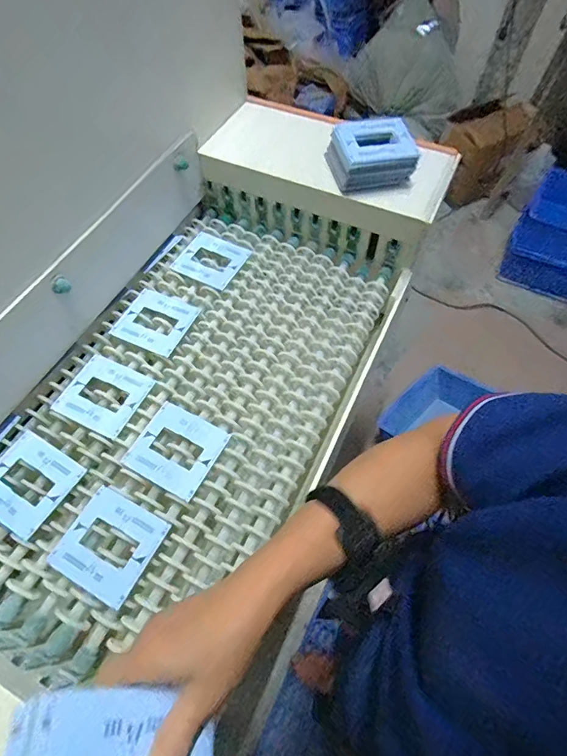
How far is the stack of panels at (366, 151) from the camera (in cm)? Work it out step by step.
Endpoints: (325, 154), (420, 154)
Real span ≈ 15.4 cm
Apparent span = 420 − 325 = 95 px
Focal length ≈ 410 px
Distance = focal length × real span / apparent span = 410 × 15.4 / 95 = 66.5 cm
